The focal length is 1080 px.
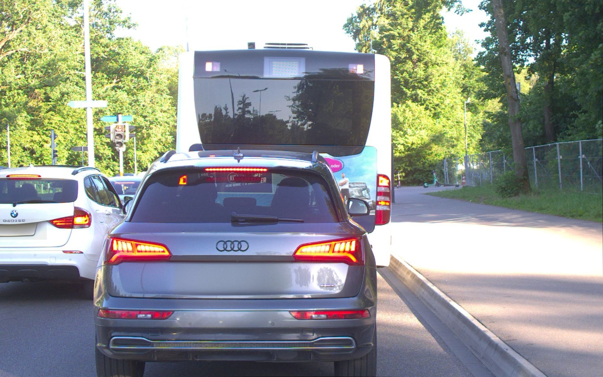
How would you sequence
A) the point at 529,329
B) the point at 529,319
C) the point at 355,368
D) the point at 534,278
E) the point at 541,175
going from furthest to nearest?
the point at 541,175, the point at 534,278, the point at 529,319, the point at 529,329, the point at 355,368

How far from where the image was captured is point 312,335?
254 inches

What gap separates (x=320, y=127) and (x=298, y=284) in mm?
5904

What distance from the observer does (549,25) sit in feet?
146

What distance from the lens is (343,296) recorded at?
6554 mm

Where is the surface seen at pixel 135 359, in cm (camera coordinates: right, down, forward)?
(-100, 106, 656)

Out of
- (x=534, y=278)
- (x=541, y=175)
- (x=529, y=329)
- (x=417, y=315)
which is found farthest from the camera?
(x=541, y=175)

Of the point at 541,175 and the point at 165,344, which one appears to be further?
the point at 541,175

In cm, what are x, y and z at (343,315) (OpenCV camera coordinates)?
(26, 79, 655)

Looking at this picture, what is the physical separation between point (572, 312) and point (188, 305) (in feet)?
15.3

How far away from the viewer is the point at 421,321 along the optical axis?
35.4 ft

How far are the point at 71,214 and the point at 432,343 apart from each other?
4.40 metres

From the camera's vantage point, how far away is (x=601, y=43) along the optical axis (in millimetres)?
38978

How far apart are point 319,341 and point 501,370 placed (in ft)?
6.79

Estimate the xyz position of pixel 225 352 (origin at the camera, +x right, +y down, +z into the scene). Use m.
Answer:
(-0.45, 1.00, 6.50)

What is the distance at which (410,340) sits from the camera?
9669 mm

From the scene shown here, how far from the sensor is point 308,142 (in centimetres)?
1237

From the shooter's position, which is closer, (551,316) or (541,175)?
(551,316)

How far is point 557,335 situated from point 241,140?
4.86 m

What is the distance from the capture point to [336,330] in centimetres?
656

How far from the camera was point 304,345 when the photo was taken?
6.51m

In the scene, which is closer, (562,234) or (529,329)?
(529,329)

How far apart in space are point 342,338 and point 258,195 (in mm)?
1012
